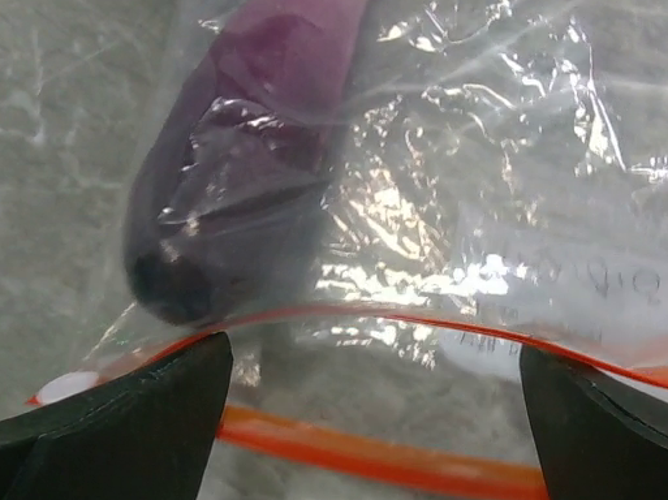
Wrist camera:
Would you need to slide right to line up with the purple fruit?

No

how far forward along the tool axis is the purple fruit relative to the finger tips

Close to 0.026 metres.

